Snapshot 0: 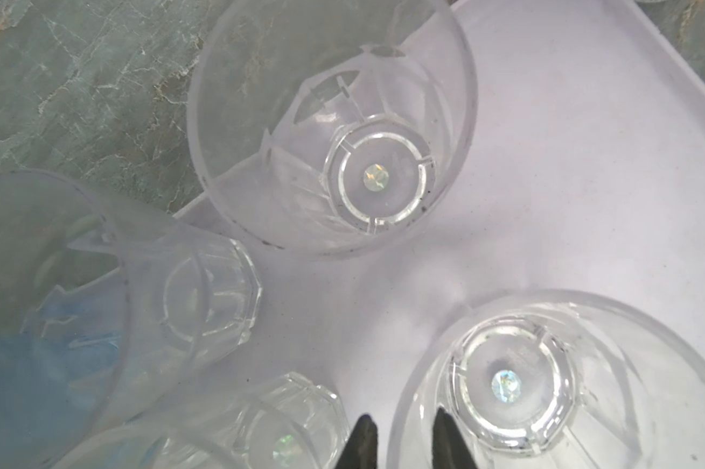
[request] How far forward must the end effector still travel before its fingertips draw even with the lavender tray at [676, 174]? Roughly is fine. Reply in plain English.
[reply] 10 centimeters more.
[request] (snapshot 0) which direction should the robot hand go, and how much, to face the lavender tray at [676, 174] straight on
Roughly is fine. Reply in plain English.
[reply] The offset is 13 centimeters to the right and 3 centimeters up.
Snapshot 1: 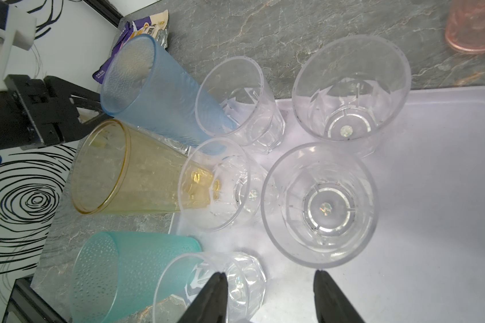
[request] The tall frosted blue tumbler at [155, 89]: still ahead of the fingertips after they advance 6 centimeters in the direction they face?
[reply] yes
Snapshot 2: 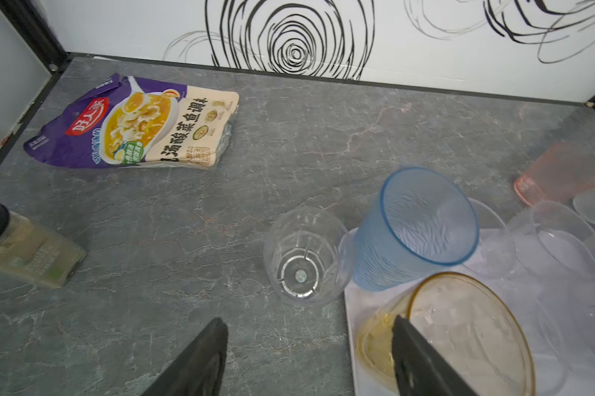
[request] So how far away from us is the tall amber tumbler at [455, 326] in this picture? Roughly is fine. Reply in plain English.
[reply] Estimated at 17 centimeters.
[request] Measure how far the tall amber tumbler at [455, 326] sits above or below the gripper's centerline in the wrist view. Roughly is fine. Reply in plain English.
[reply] About 7 centimeters down.
